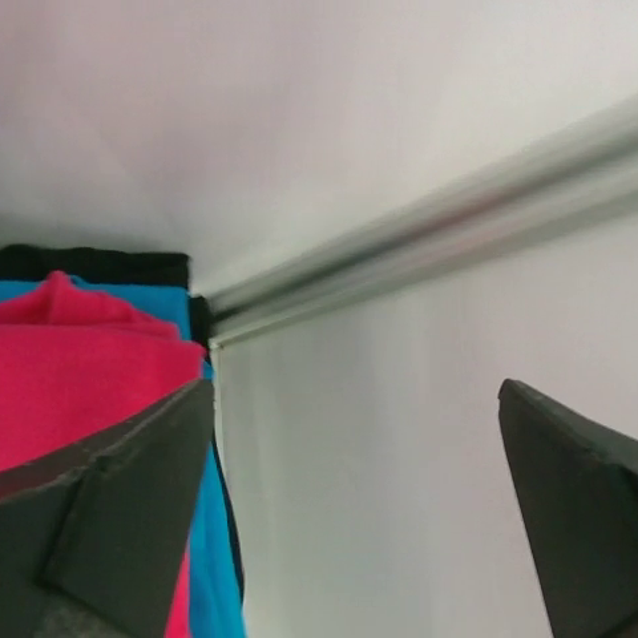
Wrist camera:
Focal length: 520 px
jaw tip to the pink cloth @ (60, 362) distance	0.117 m.
